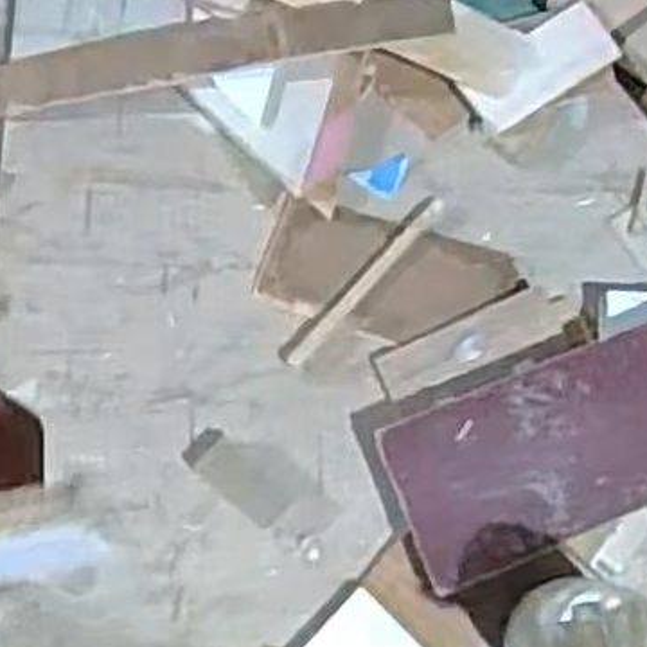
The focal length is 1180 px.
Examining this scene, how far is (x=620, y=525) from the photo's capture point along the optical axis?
2.066 feet

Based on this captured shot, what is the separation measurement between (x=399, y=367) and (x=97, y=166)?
0.709ft

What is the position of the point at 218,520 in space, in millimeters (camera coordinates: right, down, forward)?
(-56, 106, 647)

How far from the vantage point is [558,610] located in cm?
55.3

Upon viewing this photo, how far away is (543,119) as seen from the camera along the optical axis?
69.7cm

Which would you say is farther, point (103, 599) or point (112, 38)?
point (112, 38)

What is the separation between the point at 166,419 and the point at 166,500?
0.044m

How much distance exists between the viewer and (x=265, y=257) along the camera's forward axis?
682mm

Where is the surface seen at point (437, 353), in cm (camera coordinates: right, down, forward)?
(6.4, 1.7, 65.9)

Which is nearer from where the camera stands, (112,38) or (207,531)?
(207,531)

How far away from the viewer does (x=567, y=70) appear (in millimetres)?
673

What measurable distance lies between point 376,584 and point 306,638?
1.80 inches

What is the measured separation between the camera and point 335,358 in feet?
2.184

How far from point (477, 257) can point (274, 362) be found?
13.3 cm

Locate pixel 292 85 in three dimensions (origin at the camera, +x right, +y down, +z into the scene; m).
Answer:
(-0.018, -0.140, 0.686)

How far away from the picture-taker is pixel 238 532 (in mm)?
645

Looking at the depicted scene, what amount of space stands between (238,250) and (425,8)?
0.177 meters

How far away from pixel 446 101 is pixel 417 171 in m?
0.052

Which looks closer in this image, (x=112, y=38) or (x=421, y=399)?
(x=421, y=399)

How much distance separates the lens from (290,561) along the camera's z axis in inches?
25.16

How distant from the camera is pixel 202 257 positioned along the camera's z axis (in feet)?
2.240
